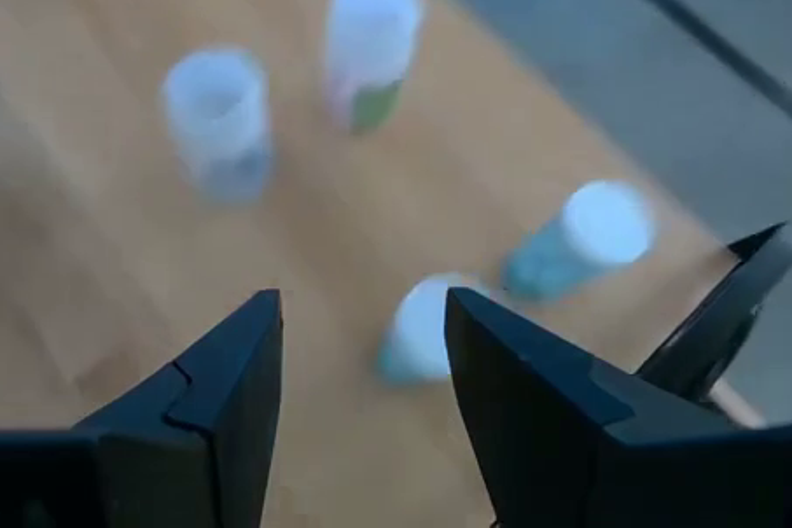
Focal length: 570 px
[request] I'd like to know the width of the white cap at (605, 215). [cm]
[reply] 2.6 cm, roughly.
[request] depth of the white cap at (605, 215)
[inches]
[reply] Maybe 6.7 in.
